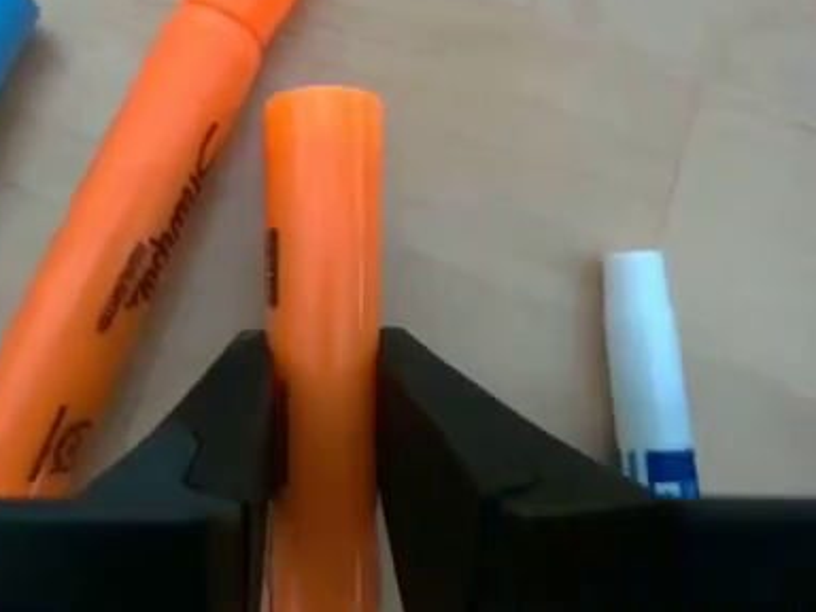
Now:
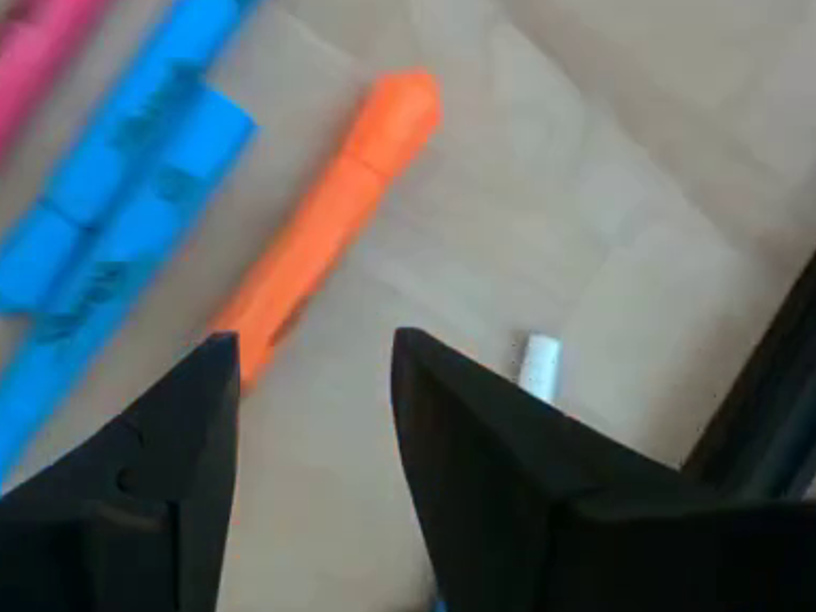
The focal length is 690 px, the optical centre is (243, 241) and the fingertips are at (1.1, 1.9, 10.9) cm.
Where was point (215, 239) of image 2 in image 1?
[25, 200]
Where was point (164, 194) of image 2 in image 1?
out of view
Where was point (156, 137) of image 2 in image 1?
out of view
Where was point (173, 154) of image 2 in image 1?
out of view
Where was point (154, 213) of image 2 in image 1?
out of view
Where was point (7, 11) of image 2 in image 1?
out of view
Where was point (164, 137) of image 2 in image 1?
out of view
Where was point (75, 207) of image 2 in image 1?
out of view
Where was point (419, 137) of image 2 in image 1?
out of view
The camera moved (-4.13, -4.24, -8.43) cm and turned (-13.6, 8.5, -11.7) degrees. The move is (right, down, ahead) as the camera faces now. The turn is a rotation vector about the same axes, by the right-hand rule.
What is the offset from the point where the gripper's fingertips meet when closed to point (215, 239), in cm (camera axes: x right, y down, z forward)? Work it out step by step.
Match in image 1: (25, 200)
Lens distortion: small
With the camera's turn undone = (25, 200) rotated by (13.6, -8.5, 11.7) degrees = (-77, -38)
Parallax in x = -77 - 215 = -292 px
Pixels from centre = -77 - 243 = -320 px
Depth = (focal length × move right - pixels from centre × move ahead) / parallax = (690 × (-4.13) - (-320) × (-8.43)) / (-292) = (-2849.7 - 2697.6) / (-292) = -5547.3 / (-292) = 19.0 cm
Right of the camera = (x - centre x) × depth / focal length = (215 - 243) × 19.0 / 690 = -0.8 cm
Down from the camera = (y - centre y) × depth / focal length = (239 - 241) × 19.0 / 690 = -0.1 cm
Offset = (right, down, depth) - fingertips = (-0.8, -0.1, 19.0) - (1.1, 1.9, 10.9) = (-1.9, -2.0, 8.1) cm
Between the fingers? no
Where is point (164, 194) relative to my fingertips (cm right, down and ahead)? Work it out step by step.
Match in image 1: out of view, so can't triangulate
Depth ≈ 17.1 cm
Right of the camera = (x - centre x) × depth / focal length = (164 - 243) × 17.1 / 690 = -2.0 cm
Down from the camera = (y - centre y) × depth / focal length = (194 - 241) × 17.1 / 690 = -1.2 cm
Offset = (right, down, depth) - fingertips = (-2.0, -1.2, 17.1) - (1.1, 1.9, 10.9) = (-3.1, -3.1, 6.2) cm
Between the fingers? no
